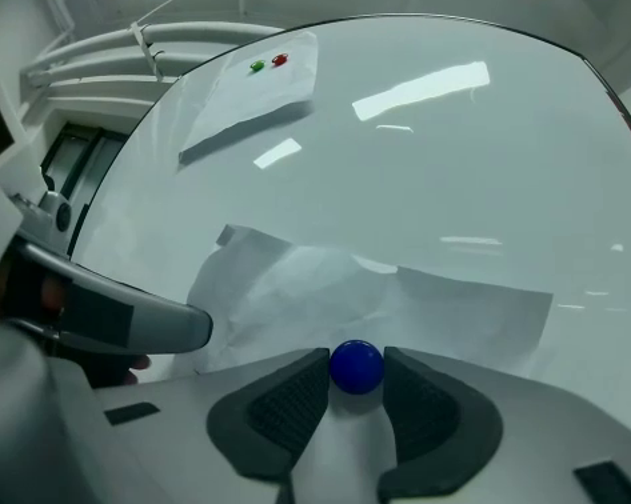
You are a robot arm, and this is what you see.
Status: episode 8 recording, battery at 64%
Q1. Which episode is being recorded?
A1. Episode 8 is being recorded.

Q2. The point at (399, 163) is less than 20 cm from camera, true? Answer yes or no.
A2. yes

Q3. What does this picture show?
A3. A gripper holds a round blue object in front of a glossy white board with sheets of paper on it.

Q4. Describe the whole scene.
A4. A wide-angle view looks past two dark gripper jaws pinching a shiny blue round piece toward a glossy white board. One paper sheet near the top left has a green and a red round piece on it, and another crumpled sheet is lower down. A hand and a grey device are at the left, with white pipes in the background.

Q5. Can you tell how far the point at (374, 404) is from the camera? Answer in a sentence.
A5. Its depth is about 9.0 cm.

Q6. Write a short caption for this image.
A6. Gripper holding a round blue piece by a whiteboard.

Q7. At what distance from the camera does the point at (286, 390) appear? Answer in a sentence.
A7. It's roughly 6.9 cm from the lens.

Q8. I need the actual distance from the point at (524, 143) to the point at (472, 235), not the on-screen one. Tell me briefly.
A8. Best guess: 10.6 cm.

